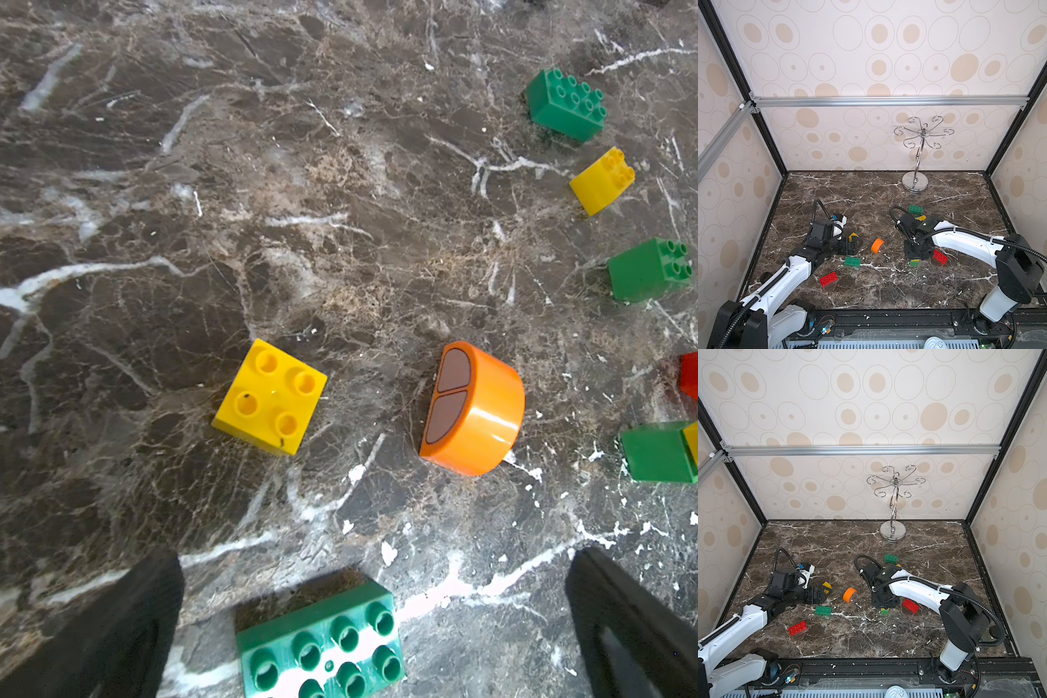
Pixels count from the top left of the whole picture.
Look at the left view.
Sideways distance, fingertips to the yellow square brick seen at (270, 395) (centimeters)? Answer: 3.8 centimeters to the left, more or less.
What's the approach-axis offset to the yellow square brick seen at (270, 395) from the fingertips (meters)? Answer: Approx. 0.060 meters.
